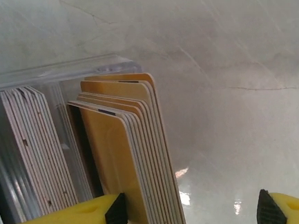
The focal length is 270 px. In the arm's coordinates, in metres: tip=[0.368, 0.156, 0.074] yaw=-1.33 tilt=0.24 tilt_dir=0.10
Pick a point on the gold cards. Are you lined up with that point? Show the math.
Gold cards: pixel (126, 167)
Spot straight below the gripper: (192, 208)
Error right in the picture ≈ -0.020 m
Error up in the picture ≈ 0.017 m
Picture right, in the arm's axes = (cos(yaw), sin(yaw)) = (cos(-1.33), sin(-1.33)) = (0.238, -0.971)
Picture up, in the arm's axes = (-sin(yaw), cos(yaw)) = (0.971, 0.238)
Move = error right × picture right + error up × picture up = -0.020 × (0.238, -0.971) + 0.017 × (0.971, 0.238) = (0.012, 0.023) m
New position = tip + move = (0.368, 0.156) + (0.012, 0.023) = (0.380, 0.179) m
Distance to move = √(0.012² + 0.023²) = 0.026 m
Lined up (within 0.02 m)? 0.026 ≥ 0.02, so no
